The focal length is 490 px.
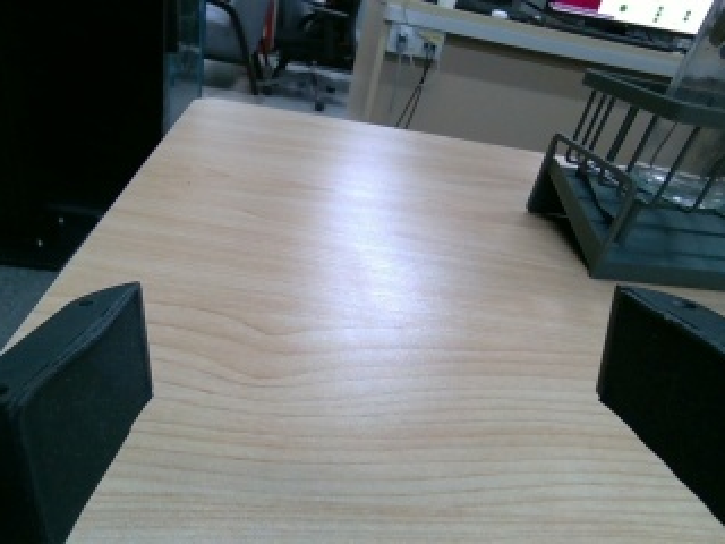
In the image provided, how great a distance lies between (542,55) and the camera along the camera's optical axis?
1.563m

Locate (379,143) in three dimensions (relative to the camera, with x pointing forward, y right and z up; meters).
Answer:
(0.458, 0.015, 0.119)

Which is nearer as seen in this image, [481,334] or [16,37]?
[481,334]

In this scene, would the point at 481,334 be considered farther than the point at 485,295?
No

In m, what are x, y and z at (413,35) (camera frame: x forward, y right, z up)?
(1.487, 0.151, 0.712)

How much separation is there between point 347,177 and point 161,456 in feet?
0.859

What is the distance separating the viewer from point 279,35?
126.94 inches

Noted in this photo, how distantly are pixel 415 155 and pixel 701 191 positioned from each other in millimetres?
221

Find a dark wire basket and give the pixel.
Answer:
(680,198)

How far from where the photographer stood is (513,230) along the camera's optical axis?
34.5cm

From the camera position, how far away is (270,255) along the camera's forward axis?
0.253 m

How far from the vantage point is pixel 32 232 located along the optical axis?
1273 mm

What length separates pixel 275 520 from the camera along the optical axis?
0.134 meters

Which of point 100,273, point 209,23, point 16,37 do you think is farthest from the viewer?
point 209,23

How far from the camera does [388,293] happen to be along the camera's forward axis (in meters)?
0.244

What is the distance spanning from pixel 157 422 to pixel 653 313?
0.453 ft

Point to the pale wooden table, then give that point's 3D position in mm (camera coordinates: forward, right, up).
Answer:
[347,261], at (263, -8, 5)

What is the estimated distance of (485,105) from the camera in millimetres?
1620

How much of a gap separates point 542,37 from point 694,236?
4.592 feet
